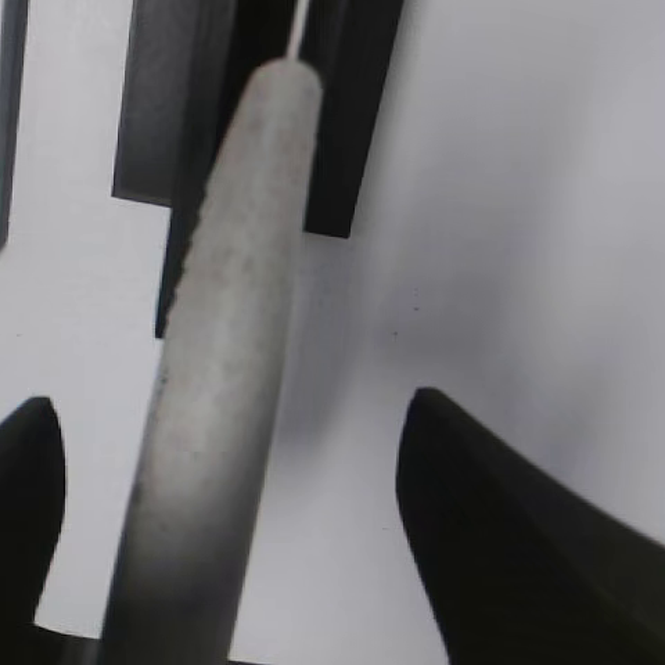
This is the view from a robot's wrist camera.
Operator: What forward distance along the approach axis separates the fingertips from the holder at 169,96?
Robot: Approx. 0.117 m.
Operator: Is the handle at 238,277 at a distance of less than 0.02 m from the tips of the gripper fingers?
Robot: nope
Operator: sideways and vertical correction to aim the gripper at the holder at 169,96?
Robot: Jog 0.017 m left and 0.046 m up.
